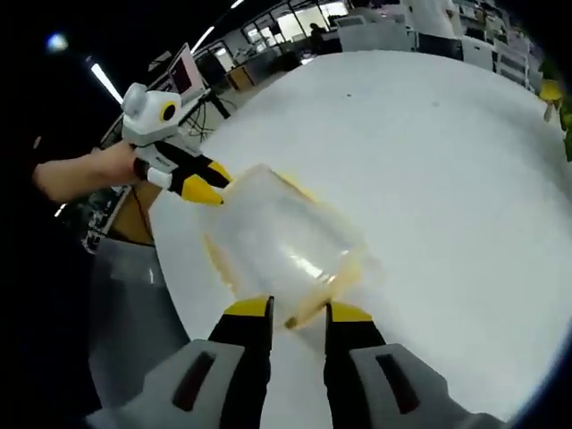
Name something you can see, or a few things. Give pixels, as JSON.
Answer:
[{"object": "yellow latch", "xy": [315, 304]}]

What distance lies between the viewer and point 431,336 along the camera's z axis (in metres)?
0.116

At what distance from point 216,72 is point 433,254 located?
6021mm

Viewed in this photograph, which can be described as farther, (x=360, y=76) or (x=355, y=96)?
(x=360, y=76)

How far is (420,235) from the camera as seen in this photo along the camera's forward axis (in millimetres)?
171

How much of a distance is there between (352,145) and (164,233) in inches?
18.85

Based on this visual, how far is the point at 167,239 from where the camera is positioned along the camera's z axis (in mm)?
390

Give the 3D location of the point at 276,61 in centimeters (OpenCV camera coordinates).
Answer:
(-42.2, -412.1, 370.4)

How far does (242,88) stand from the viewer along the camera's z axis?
4.099 metres

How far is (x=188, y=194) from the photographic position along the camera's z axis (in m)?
0.186

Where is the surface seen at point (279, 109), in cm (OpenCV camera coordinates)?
(-3.9, -31.7, 48.9)

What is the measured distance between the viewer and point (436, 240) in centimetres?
15.9

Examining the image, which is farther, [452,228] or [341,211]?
[341,211]

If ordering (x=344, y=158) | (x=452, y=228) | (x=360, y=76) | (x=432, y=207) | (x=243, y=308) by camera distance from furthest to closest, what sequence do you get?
(x=360, y=76) > (x=344, y=158) > (x=432, y=207) > (x=452, y=228) > (x=243, y=308)

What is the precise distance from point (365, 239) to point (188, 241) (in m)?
0.328

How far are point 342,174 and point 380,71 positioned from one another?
48.6cm

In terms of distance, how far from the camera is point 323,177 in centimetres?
27.4

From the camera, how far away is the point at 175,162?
0.226 metres
